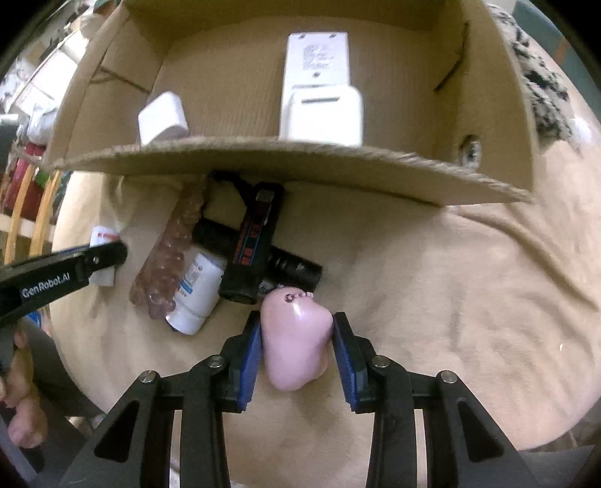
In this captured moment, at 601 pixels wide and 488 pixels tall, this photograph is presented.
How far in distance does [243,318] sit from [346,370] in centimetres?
7.7

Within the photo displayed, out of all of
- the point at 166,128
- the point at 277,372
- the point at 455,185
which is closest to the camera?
the point at 455,185

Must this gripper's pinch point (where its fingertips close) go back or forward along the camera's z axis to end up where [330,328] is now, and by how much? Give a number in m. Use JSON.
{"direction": "back", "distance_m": 0.022}

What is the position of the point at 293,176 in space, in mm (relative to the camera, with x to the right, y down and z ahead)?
(-3, -47, 123)

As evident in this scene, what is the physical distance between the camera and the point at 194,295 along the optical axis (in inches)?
4.74

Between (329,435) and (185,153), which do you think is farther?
(329,435)

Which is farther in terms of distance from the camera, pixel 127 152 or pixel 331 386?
pixel 331 386

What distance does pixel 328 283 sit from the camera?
0.13 metres

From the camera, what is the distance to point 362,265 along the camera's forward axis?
131 millimetres

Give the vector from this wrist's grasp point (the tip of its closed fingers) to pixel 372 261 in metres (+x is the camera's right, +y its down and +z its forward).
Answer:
(0.042, -0.036, 0.001)

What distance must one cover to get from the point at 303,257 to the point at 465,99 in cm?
14.1

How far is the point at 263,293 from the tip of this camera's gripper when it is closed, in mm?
28

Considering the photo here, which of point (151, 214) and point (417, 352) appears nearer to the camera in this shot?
point (417, 352)

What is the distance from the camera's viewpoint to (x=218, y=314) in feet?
0.45

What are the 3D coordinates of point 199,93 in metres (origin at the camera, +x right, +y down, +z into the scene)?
(-0.088, -0.148, 0.151)

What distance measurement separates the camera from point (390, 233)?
0.13 metres

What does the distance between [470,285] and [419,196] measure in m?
0.07

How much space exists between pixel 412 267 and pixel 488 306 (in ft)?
0.22

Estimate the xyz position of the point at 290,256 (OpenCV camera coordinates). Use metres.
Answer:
(-0.004, -0.002, 0.130)

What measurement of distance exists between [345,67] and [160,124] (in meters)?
0.14

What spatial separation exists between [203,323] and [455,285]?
163mm

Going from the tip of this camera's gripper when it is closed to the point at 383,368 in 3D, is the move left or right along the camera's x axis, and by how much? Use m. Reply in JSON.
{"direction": "right", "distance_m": 0.029}

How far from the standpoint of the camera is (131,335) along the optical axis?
0.14 m

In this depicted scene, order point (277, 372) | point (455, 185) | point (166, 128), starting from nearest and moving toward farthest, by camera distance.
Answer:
point (455, 185) → point (277, 372) → point (166, 128)

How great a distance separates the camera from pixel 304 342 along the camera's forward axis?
0.335 ft

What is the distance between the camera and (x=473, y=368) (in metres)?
0.11

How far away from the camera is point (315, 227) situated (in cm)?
13.7
